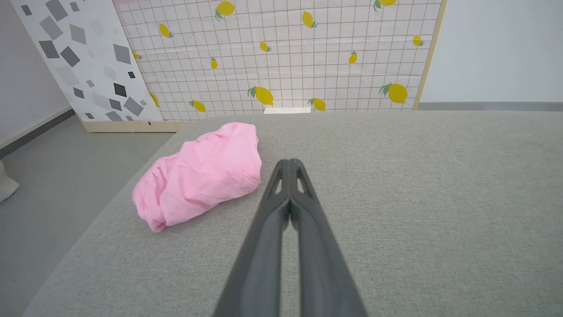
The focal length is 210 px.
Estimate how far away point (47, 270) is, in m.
0.616
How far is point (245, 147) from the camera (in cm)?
27.8
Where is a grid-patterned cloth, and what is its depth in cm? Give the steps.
Location: (305, 71)
Opposite edges: (137, 60), (425, 60)
Size in pixels = 425 − 137 = 288 px
True size ≈ 123.3 cm
Distance from the camera = focal length × true size ÷ size in pixels = 210 × 123.3 ÷ 288 = 89.9 cm
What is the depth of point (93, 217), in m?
0.778
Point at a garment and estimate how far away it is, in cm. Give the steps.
Location: (204, 176)
Opposite edges: (135, 204), (256, 150)
Size in pixels = √((256 − 135)² + (204 − 150)²) = 133 px
True size ≈ 15.3 cm
Distance from the camera = focal length × true size ÷ size in pixels = 210 × 15.3 ÷ 133 = 24.2 cm
